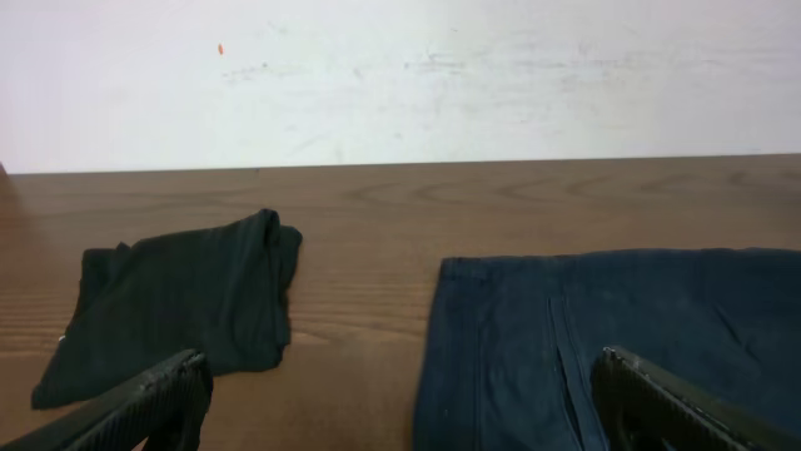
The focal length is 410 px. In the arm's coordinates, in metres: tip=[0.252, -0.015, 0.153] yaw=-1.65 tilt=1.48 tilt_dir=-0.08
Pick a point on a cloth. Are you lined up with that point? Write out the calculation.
Cloth: at (696, 307)
Going straight down, the gripper lands: below the picture
Error right in the picture ≈ 0.248 m
Error up in the picture ≈ 0.190 m
Picture right, in the arm's axes = (cos(yaw), sin(yaw)) = (cos(-1.65), sin(-1.65)) = (-0.079, -0.997)
Picture up, in the arm's axes = (-sin(yaw), cos(yaw)) = (0.997, -0.079)
Move = error right × picture right + error up × picture up = 0.248 × (-0.079, -0.997) + 0.190 × (0.997, -0.079) = (0.170, -0.262) m
Goal = tip + move = (0.252, -0.015) + (0.170, -0.262) = (0.422, -0.277) m
Distance to move = √(0.170² + (-0.262)²) = 0.312 m
Lined up (within 0.02 m)? 0.312 ≥ 0.02, so no
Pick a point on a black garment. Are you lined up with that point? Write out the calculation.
Black garment: at (182, 292)
Going straight down, the gripper lands: below the picture
Error right in the picture ≈ -0.183 m
Error up in the picture ≈ 0.197 m
Picture right, in the arm's axes = (cos(yaw), sin(yaw)) = (cos(-1.65), sin(-1.65)) = (-0.079, -0.997)
Picture up, in the arm's axes = (-sin(yaw), cos(yaw)) = (0.997, -0.079)
Move = error right × picture right + error up × picture up = -0.183 × (-0.079, -0.997) + 0.197 × (0.997, -0.079) = (0.211, 0.167) m
Goal = tip + move = (0.252, -0.015) + (0.211, 0.167) = (0.463, 0.152) m
Distance to move = √(0.211² + 0.167²) = 0.269 m
Lined up (within 0.02 m)? 0.269 ≥ 0.02, so no
